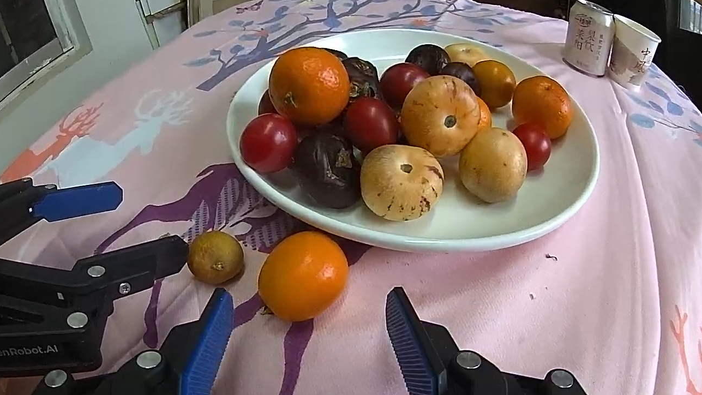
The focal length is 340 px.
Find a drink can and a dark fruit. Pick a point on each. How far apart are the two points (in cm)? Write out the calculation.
Drink can: at (580, 53), depth ≈ 28.1 cm
Dark fruit: at (325, 166), depth ≈ 16.5 cm
Gap in the image plane ≈ 36.8 cm
Depth gap = 28.1 − 16.5 = 11.6 cm
Total distance = √(gap in the image plane² + depth gap²) = √(36.8² + 11.6²) = 38.6 cm
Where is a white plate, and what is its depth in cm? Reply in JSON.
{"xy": [459, 223], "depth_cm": 16.5}
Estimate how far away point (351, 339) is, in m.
0.14
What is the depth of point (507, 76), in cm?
20.8
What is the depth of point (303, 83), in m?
0.16
